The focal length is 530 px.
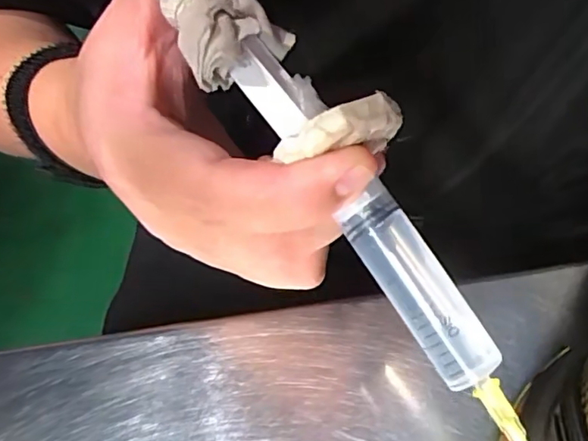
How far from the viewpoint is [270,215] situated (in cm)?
12.7

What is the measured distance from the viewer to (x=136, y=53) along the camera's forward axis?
161 millimetres

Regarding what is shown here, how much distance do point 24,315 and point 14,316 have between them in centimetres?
2.0

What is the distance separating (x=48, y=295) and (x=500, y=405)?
3.949 ft

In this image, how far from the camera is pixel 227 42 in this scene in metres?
0.141

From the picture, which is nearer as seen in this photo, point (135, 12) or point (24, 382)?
point (135, 12)

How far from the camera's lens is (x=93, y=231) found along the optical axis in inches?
48.56

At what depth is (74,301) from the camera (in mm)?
1179

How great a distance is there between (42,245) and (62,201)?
0.353 ft

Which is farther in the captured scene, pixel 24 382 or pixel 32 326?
pixel 32 326

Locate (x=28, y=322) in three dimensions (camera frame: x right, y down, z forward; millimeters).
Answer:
(-551, 213, 1165)

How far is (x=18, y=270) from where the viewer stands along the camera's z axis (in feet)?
3.977

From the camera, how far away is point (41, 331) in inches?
45.59

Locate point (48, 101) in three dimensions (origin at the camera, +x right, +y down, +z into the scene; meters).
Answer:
(-0.100, -0.049, 0.227)

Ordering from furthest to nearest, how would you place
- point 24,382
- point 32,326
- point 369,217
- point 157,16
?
point 32,326, point 24,382, point 157,16, point 369,217

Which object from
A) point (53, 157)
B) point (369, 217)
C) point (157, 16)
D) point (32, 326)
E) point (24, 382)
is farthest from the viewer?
point (32, 326)

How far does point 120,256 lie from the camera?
3.996 ft

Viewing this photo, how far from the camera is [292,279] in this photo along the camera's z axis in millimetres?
175

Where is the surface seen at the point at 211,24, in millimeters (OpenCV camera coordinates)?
(-21, -51, 140)

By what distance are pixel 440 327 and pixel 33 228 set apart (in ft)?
4.179

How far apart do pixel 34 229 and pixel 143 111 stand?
1.219 metres

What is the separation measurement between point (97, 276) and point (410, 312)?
1161 millimetres

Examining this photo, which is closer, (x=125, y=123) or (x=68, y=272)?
(x=125, y=123)
